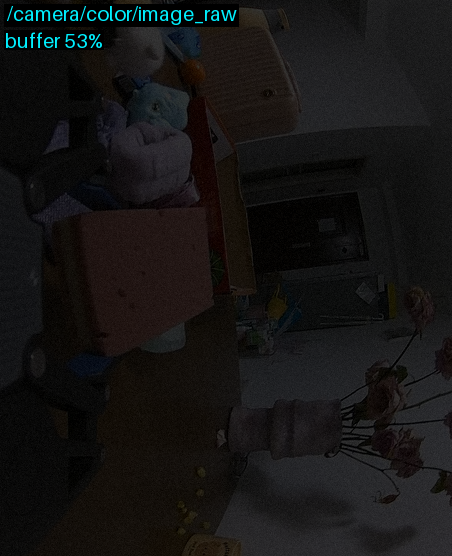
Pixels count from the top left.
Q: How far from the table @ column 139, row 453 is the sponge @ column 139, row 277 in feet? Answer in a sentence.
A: Measured in 3D, the distance from the sponge @ column 139, row 277 to the table @ column 139, row 453 is 0.8 ft.
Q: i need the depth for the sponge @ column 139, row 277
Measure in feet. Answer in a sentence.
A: Looking through the camera, the sponge @ column 139, row 277 is about 0.4 ft away.
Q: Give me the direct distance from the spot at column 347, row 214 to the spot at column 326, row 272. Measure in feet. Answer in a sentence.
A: A straight line from the spot at column 347, row 214 to the spot at column 326, row 272 would be 3.6 ft long.
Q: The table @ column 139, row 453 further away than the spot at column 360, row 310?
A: No
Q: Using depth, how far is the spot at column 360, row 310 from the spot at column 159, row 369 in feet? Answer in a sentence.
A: The spot at column 159, row 369 lies at a distance from the spot at column 360, row 310 of about 10.0 ft.
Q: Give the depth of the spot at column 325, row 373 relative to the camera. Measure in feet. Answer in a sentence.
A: The spot at column 325, row 373 is at a depth of 5.1 ft.
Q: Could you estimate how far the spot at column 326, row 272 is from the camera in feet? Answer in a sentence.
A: Looking through the camera, the spot at column 326, row 272 is about 15.6 ft away.
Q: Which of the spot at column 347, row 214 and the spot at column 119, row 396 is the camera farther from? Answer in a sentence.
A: Of the spot at column 347, row 214 and the spot at column 119, row 396, the one farther from the camera is the spot at column 347, row 214.
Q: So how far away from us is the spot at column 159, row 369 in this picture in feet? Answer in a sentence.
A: The estimated depth of the spot at column 159, row 369 from the camera is 1.1 ft.
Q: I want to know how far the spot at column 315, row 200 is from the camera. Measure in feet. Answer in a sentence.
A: The spot at column 315, row 200 appears at a camera distance of 15.8 ft.
